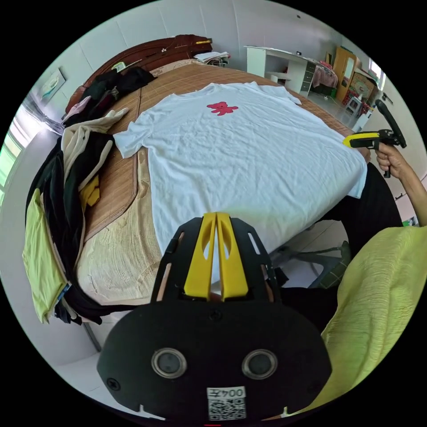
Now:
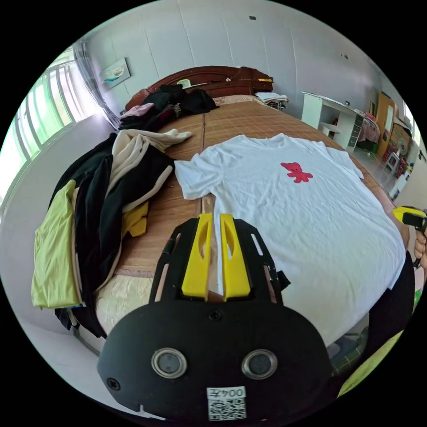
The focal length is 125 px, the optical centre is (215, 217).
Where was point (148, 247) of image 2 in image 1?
[103, 206]
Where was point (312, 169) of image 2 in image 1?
[239, 103]
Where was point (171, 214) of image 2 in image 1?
[115, 175]
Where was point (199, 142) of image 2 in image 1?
[135, 113]
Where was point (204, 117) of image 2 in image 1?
[141, 90]
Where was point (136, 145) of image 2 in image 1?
[79, 135]
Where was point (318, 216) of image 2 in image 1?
[240, 133]
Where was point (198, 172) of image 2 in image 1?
[133, 135]
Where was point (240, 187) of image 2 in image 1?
[167, 133]
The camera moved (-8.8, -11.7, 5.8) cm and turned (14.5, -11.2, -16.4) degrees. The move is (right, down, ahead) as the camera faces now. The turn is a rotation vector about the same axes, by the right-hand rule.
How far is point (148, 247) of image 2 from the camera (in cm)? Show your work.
Same point in image 1: (103, 206)
Lens distortion: too large to triangulate
Estimated depth ≈ 30.3 cm
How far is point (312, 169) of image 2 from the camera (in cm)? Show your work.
Same point in image 1: (239, 103)
Lens distortion: too large to triangulate
Estimated depth ≈ 37.9 cm
